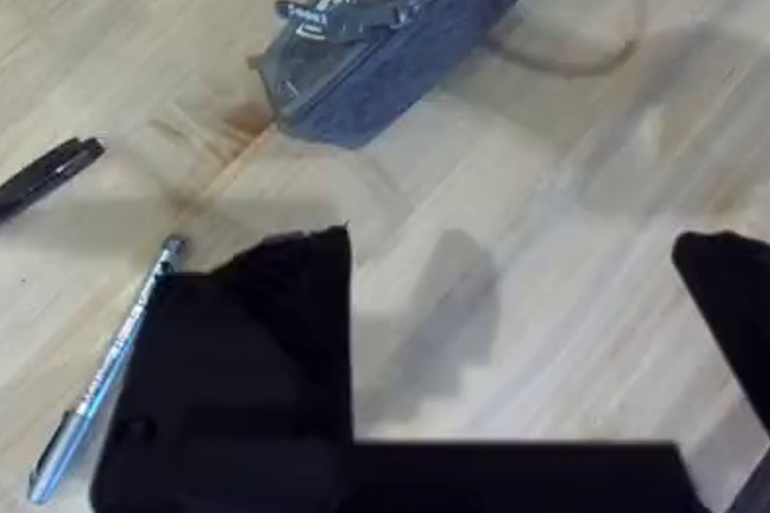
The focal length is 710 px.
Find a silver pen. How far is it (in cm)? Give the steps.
Position in the image: (77, 419)
Edges: (31, 501), (183, 239)
Size in the image = sqrt((183 - 31)^2 + (501 - 239)^2) = 303 px
Physical size: about 14.4 cm
Distance = focal length * physical size / size in the image = 710 * 14.4 / 303 = 33.7 cm
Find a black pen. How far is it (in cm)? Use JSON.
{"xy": [77, 153], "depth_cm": 36.1}
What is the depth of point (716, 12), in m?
0.467
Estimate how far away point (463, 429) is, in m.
0.401
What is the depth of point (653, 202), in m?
0.443
